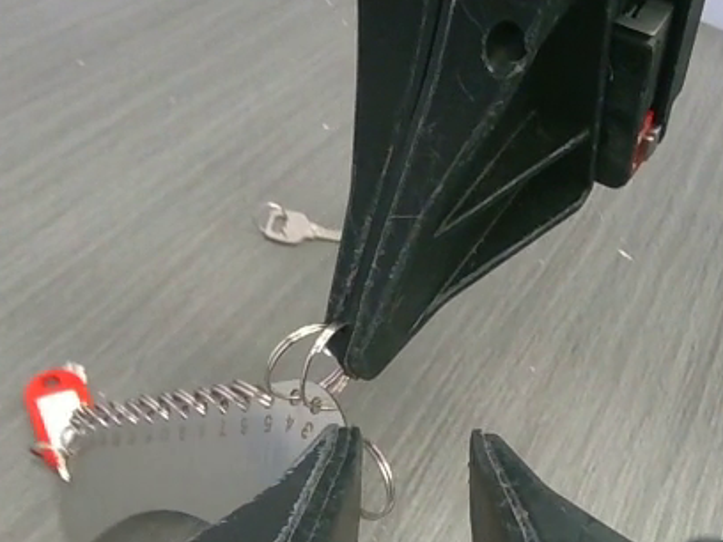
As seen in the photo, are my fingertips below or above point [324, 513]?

The fingertips appear above point [324, 513] in the photo.

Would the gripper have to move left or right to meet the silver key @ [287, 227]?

Left, I think.

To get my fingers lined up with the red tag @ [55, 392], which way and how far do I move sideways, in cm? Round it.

Maybe 14 centimeters to the left.

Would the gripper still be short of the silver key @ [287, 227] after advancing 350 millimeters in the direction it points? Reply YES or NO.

NO

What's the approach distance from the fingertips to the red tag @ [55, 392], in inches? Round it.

Around 3 inches forward.

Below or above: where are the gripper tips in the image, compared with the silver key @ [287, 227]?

The gripper tips appear below the silver key @ [287, 227] in the image.

